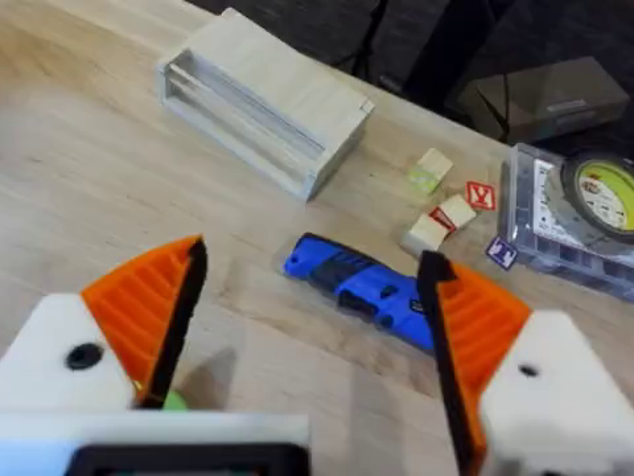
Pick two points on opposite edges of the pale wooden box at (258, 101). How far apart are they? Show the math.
Actual size ≈ 12.0 cm
Edge pixels: (226, 147), (294, 50)
Apparent size = sqrt((294 - 226)^2 + (147 - 50)^2) = 118 px
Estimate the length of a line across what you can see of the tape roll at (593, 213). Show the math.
Actual size ≈ 10.3 cm
Edge pixels: (577, 154), (628, 247)
Apparent size = sqrt((628 - 577)^2 + (247 - 154)^2) = 106 px
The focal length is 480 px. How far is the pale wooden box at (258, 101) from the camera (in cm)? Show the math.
Depth = focal length * actual size / apparent size = 480 * 12.0 / 118 = 48.8 cm
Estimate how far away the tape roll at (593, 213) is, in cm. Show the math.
Depth = focal length * actual size / apparent size = 480 * 10.3 / 106 = 46.6 cm
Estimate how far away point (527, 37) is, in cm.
214.6
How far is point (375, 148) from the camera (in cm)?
52.3
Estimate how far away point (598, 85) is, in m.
1.903
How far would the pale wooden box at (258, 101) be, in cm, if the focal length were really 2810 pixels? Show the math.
Depth = focal length * actual size / apparent size = 2810 * 12.0 / 118 = 285.8 cm
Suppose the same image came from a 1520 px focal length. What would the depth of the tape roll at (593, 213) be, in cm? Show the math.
Depth = focal length * actual size / apparent size = 1520 * 10.3 / 106 = 147.7 cm
